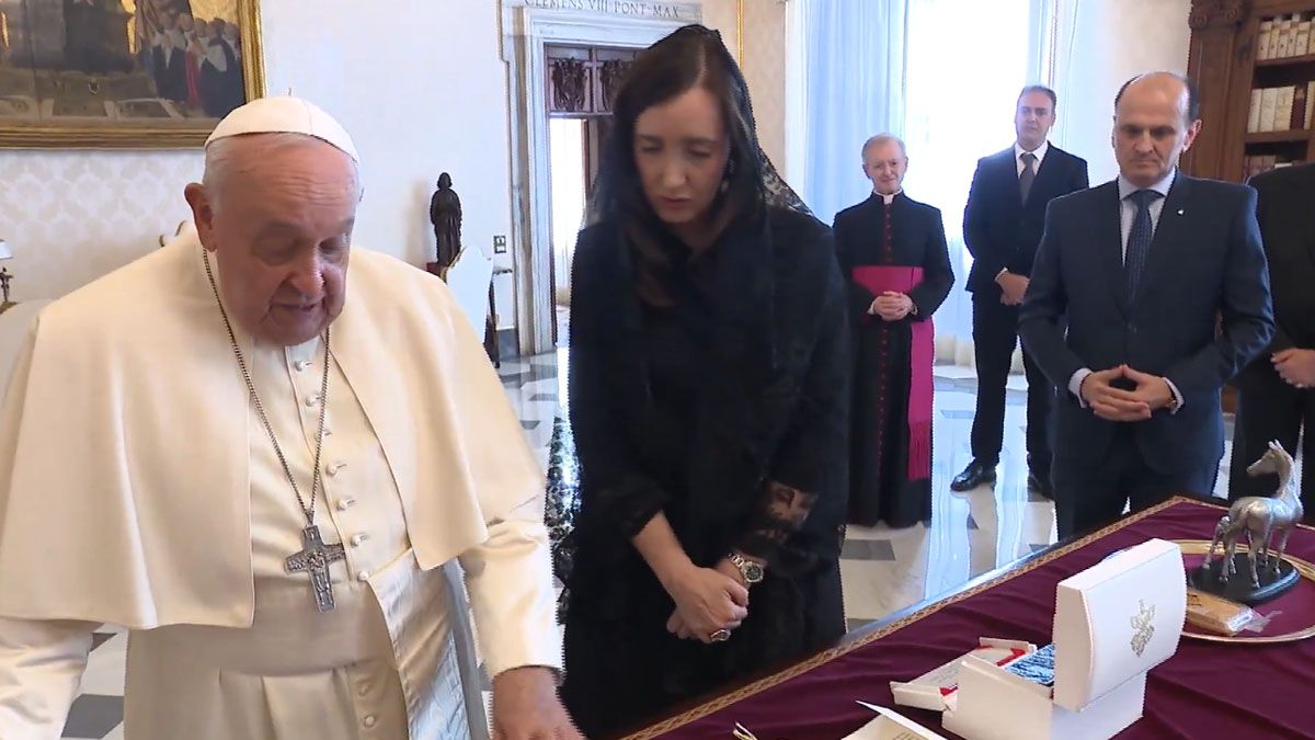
Query: Check whether the width of the small statue on pedestal at pixel <1258, 537> is under 33 centimetres. (yes/no)
Result: yes
Query: Camera-wise, the white paper on table at pixel <890, 727> or the man in dark suit at pixel <1143, 314>, which is closer?
Result: the white paper on table
